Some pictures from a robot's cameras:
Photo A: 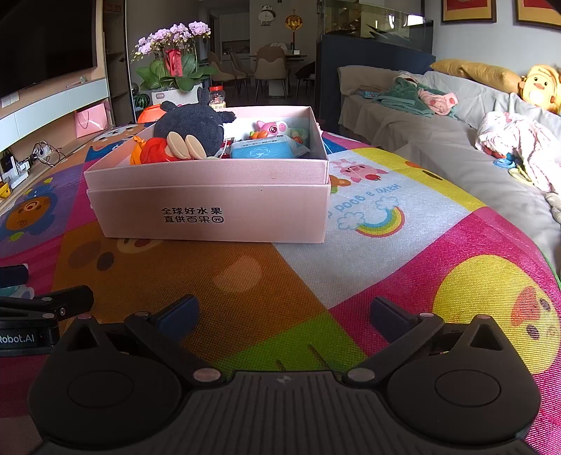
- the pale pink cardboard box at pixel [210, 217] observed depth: 18.4 cm.
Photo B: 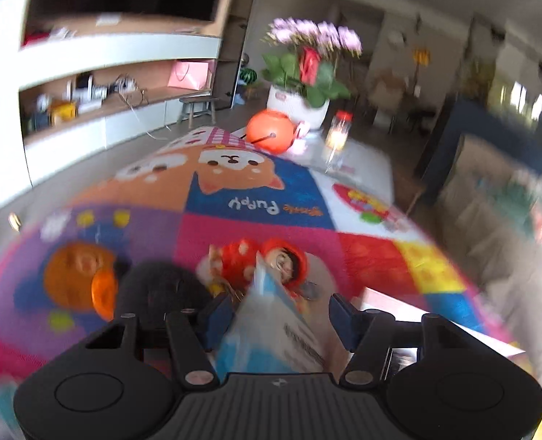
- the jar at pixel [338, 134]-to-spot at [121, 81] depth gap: 55.4 cm.
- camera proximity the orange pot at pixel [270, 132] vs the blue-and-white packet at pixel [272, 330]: The blue-and-white packet.
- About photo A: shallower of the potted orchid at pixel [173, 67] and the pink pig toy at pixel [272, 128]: The pink pig toy.
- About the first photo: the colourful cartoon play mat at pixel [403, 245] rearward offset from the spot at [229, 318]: 4.6 cm.
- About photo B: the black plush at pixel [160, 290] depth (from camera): 13.2 cm.
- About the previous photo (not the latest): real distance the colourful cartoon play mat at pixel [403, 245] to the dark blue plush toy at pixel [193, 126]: 22.7 cm.
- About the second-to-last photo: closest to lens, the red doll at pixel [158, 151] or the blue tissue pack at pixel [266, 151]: The red doll.
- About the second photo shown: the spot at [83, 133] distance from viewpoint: 126.6 cm.
